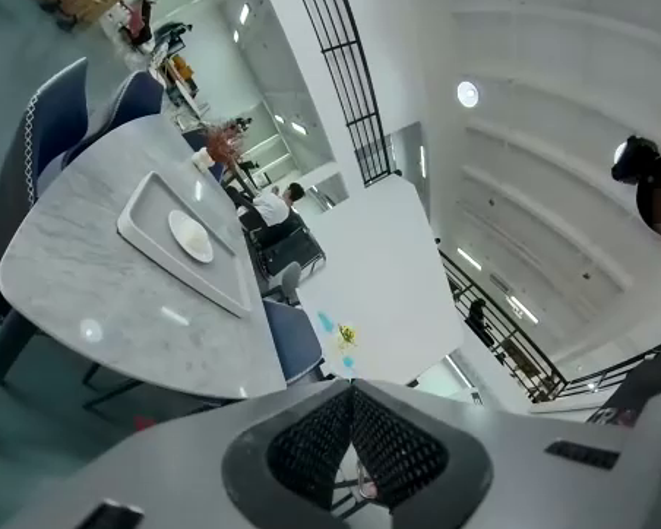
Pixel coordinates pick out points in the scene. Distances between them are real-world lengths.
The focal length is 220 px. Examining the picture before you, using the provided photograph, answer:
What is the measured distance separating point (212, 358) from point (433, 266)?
3633 mm

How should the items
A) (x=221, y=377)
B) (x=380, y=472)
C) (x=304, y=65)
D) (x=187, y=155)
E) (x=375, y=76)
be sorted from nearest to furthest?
(x=380, y=472), (x=221, y=377), (x=187, y=155), (x=304, y=65), (x=375, y=76)

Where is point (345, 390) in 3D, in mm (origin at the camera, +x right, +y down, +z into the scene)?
(7, 60, 96)

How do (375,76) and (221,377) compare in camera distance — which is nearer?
(221,377)

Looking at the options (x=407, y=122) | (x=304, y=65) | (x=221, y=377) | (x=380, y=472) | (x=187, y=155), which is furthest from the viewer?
(x=407, y=122)

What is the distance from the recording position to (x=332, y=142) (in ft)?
13.589

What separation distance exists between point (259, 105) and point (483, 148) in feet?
18.702

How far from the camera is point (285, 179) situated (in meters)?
5.984

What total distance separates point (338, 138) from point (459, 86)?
257.9 centimetres

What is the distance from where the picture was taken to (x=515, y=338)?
387.6 centimetres

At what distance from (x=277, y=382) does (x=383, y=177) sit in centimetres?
523.6

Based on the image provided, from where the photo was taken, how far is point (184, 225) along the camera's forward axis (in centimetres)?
51.5

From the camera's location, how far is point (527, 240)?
407.4cm

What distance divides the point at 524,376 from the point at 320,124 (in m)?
6.883

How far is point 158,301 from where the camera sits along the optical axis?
32.2 centimetres

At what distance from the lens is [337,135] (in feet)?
13.337

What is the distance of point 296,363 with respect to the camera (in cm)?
74.9

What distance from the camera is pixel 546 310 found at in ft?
13.754

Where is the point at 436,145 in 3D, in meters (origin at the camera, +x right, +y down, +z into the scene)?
(2.550, -2.956, 4.686)

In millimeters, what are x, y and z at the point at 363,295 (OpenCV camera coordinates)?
(513, 495, 3404)

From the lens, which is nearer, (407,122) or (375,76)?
(375,76)

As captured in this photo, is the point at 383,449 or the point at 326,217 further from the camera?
the point at 326,217

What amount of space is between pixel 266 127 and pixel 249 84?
4.149 ft
